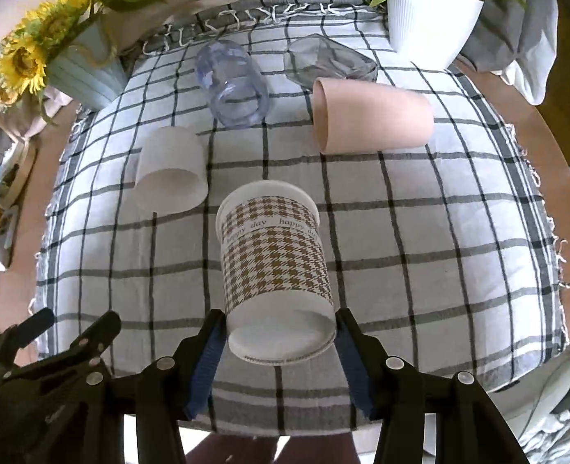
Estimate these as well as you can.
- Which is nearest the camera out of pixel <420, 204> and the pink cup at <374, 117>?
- The pink cup at <374, 117>.
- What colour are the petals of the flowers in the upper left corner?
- Yellow
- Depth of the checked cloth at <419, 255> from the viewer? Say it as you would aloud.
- Two hundred two millimetres.
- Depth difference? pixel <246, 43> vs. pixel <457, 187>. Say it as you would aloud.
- One hundred seventeen millimetres.
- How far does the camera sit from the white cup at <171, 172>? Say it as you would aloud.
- One hundred ninety-one millimetres.
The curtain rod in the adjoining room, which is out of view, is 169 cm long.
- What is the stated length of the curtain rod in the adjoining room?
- The curtain rod in the adjoining room is stated to be 169 cm long.
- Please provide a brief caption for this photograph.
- Gripper holding a patterned cup over a table
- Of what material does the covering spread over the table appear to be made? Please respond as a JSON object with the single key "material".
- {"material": "fabric"}
